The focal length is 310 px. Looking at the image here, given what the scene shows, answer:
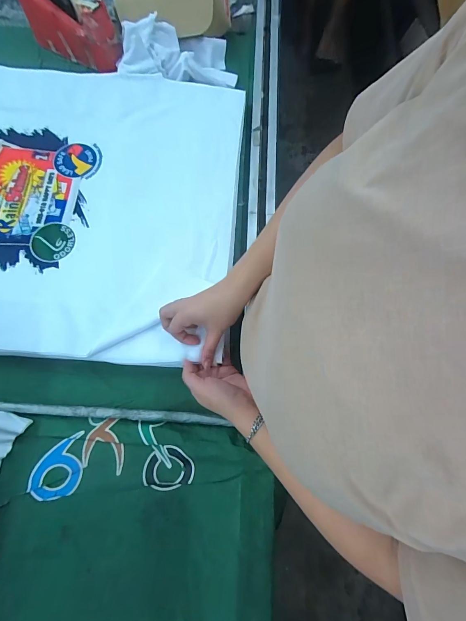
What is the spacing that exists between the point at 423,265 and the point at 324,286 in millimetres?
67

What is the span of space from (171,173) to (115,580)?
2.184 ft

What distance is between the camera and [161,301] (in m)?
0.49

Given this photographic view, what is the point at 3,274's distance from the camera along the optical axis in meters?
0.51

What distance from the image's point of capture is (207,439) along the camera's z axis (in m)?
0.45

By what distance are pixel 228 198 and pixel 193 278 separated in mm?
181

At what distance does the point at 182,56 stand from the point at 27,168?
1.215 feet

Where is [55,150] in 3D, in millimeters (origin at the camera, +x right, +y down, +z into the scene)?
(-320, -289, 591)

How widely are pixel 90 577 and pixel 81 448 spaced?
6.65 inches

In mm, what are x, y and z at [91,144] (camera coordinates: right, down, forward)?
(-256, -300, 590)

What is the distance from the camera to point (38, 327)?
47.8 cm

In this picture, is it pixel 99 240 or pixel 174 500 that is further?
pixel 99 240

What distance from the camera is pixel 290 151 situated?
163.7 cm

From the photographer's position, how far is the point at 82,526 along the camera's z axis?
0.43 meters

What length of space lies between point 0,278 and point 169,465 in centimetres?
39.4

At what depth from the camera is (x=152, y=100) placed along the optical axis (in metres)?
0.63

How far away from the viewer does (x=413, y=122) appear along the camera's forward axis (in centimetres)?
19.9

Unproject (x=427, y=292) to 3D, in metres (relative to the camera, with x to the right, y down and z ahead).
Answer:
(0.108, -0.010, 0.164)

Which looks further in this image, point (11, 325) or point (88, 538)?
point (11, 325)

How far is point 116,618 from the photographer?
40.0cm

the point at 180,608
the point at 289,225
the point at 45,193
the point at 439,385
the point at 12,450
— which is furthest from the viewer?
the point at 45,193

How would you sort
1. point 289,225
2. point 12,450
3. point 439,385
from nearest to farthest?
point 439,385 → point 289,225 → point 12,450

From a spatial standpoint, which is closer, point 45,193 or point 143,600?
point 143,600
